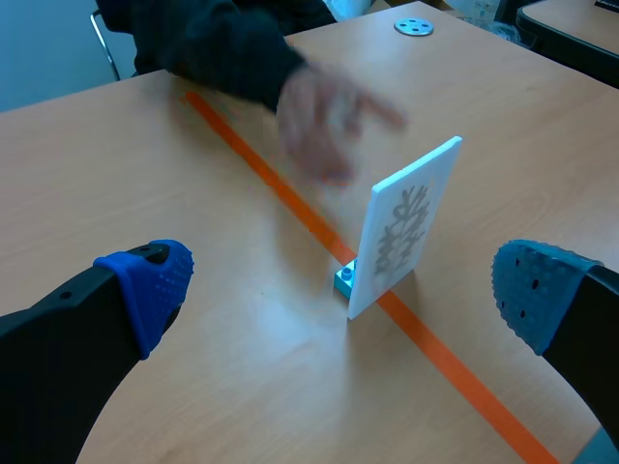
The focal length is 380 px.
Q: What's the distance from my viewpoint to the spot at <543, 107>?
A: 0.541 meters
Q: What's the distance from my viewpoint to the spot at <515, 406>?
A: 0.291 meters
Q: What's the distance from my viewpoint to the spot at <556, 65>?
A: 0.620 meters
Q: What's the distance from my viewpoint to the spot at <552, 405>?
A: 0.292 meters
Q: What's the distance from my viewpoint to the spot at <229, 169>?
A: 0.440 meters
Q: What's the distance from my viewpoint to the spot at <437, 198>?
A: 0.293 meters
